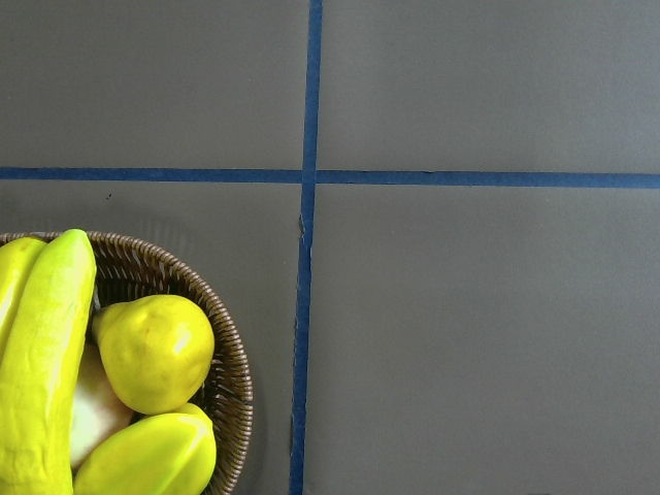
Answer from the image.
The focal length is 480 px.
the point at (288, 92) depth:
36 cm
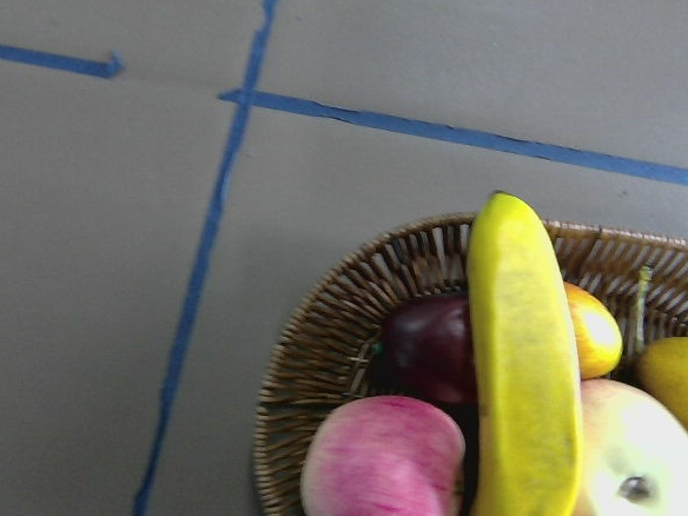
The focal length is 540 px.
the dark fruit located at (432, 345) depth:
27 cm
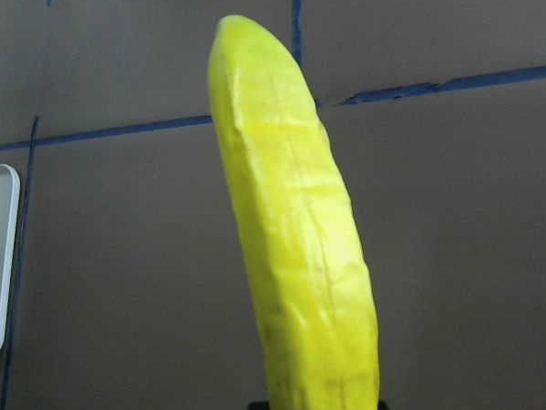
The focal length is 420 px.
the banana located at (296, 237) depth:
13 cm
